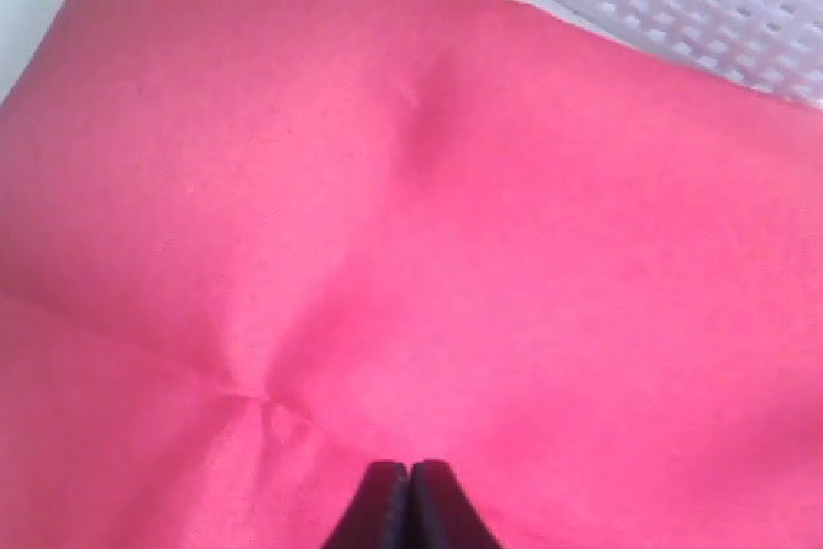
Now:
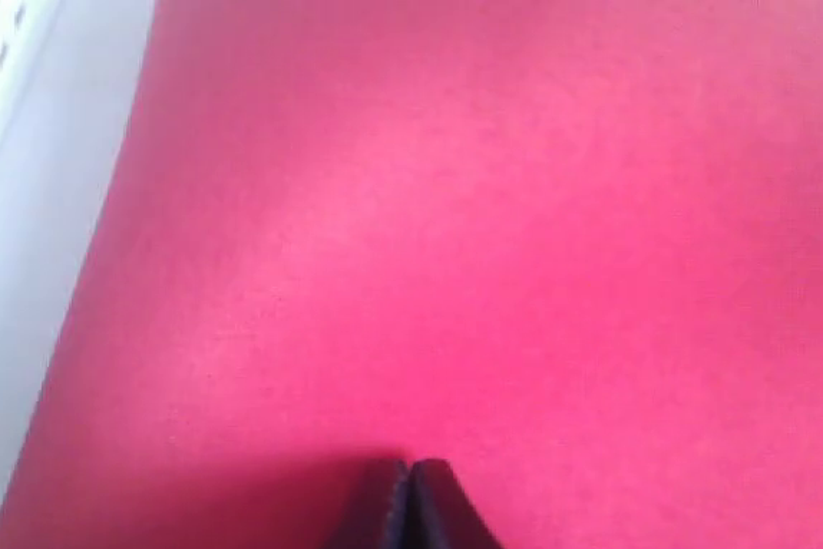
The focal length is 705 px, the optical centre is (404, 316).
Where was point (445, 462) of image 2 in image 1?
moved
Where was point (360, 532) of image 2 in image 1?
on the gripper
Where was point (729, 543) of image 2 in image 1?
out of view
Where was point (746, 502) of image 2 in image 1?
out of view
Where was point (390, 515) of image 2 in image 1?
on the gripper
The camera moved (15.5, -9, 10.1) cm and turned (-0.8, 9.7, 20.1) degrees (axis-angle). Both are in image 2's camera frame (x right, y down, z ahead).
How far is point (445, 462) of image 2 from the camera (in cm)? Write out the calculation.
Match in image 1: it moved, so can't triangulate
Depth ≈ 11.8 cm
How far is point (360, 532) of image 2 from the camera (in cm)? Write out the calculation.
Match in image 1: it moves with the camera, so can't triangulate
Depth ≈ 9.1 cm
